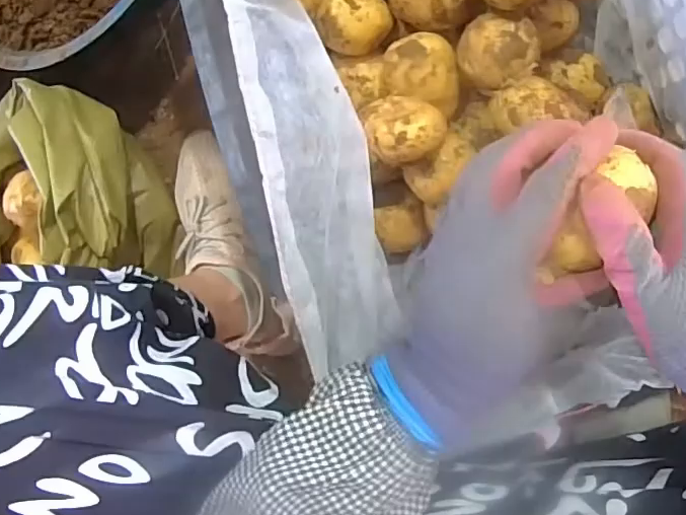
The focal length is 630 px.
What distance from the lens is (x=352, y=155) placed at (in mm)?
459

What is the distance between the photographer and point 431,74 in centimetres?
52.3

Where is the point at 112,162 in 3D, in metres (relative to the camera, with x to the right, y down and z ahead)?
(-0.243, -0.093, 0.612)

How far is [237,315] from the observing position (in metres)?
0.609

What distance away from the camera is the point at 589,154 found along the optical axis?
26.0cm

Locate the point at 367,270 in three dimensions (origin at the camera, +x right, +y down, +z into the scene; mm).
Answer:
(17, 9, 451)

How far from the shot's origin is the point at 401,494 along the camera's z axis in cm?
30.1

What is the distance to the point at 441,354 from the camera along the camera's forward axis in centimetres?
30.7

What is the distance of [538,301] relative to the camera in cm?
27.1

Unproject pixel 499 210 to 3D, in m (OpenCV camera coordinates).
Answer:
(0.070, -0.021, 0.272)

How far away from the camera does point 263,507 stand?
0.944 ft

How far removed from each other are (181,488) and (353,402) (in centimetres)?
12.0

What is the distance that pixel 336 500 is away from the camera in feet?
0.949
